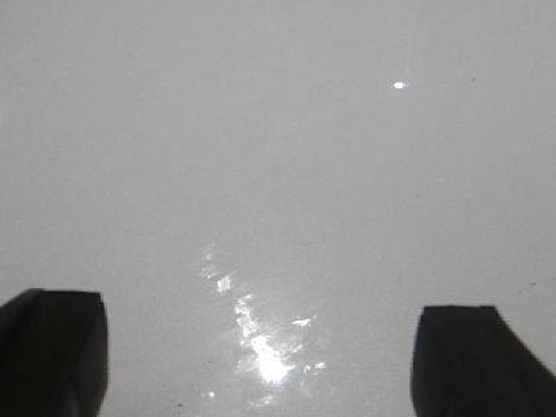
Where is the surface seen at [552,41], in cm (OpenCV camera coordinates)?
(23.7, -14.5, 58.1)

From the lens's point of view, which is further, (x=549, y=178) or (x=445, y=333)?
(x=549, y=178)

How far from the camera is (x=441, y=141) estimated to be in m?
0.500

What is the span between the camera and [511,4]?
62.4 centimetres

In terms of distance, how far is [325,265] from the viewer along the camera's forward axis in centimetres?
42.6

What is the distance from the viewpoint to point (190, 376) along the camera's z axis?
14.84 inches

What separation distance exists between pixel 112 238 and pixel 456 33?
1.167 feet

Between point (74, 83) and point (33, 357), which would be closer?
point (33, 357)

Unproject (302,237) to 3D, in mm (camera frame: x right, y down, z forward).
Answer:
(16, 19, 443)

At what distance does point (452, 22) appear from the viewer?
0.609 m

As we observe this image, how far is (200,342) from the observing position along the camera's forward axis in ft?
1.282

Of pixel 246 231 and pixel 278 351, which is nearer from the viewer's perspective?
pixel 278 351

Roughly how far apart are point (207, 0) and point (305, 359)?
0.408m

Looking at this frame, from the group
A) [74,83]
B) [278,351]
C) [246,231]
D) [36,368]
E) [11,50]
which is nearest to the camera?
[36,368]

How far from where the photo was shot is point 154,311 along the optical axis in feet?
1.337

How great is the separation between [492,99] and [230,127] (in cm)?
20.9

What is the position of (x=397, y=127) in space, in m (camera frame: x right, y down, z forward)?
(0.092, -0.063, 0.513)

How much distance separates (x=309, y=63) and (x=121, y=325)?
0.289 meters

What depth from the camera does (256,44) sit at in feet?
1.965

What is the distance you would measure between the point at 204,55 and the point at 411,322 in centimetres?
31.7

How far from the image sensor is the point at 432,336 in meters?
0.103

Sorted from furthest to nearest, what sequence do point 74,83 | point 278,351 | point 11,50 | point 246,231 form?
point 11,50 > point 74,83 > point 246,231 > point 278,351

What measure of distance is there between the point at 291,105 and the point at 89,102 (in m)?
0.169
